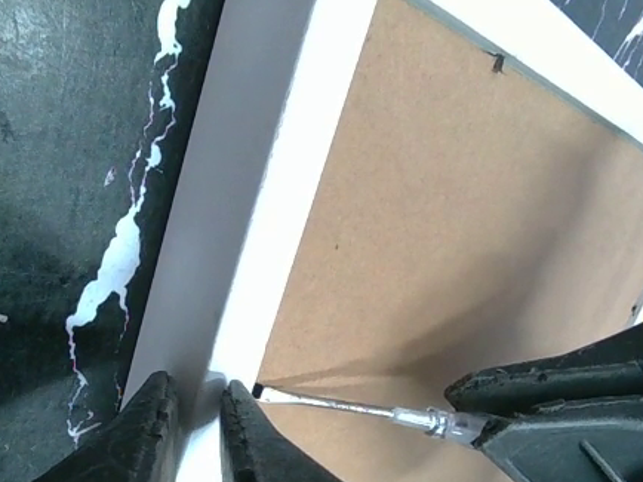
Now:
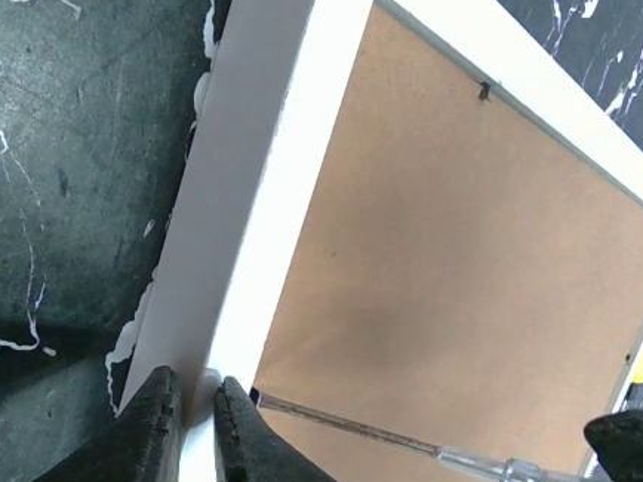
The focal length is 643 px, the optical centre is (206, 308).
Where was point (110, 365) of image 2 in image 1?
[72, 329]
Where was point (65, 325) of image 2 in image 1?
[17, 288]
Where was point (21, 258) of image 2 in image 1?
out of view
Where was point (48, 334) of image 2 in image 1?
out of view
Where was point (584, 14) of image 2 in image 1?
out of view
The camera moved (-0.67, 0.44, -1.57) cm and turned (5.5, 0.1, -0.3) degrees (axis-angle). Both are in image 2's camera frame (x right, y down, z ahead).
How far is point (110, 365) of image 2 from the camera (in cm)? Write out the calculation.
In image 1: (72, 329)
Lens distortion: small
With the camera's turn undone = (72, 329) rotated by (-5.5, -0.1, 0.3) degrees = (70, 390)
Parallax in x = 70 - 110 = -40 px
Pixels from centre = 70 - 206 = -136 px
Depth = (focal length * move right - pixels from centre * move ahead) / parallax = (643 * (-0.67) - (-136) * (-1.57)) / (-40) = (-430.81 - 213.52) / (-40) = -644.33 / (-40) = 16.1 cm
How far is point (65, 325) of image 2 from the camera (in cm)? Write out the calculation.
In image 1: (17, 288)
Lens distortion: small
With the camera's turn undone = (17, 288) rotated by (-5.5, -0.1, 0.3) degrees = (15, 349)
Parallax in x = 15 - 65 = -50 px
Pixels from centre = 15 - 206 = -191 px
Depth = (focal length * move right - pixels from centre * move ahead) / parallax = (643 * (-0.67) - (-191) * (-1.57)) / (-50) = (-430.81 - 299.87) / (-50) = -730.68 / (-50) = 14.6 cm
